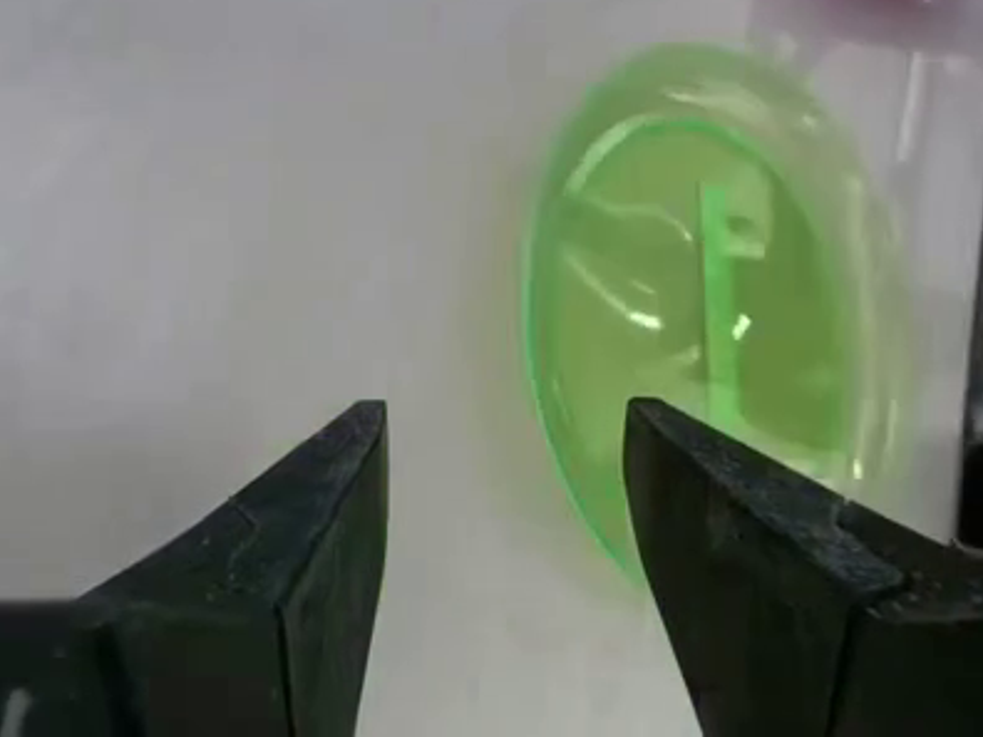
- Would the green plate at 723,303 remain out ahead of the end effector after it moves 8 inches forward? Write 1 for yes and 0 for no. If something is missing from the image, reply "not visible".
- 0
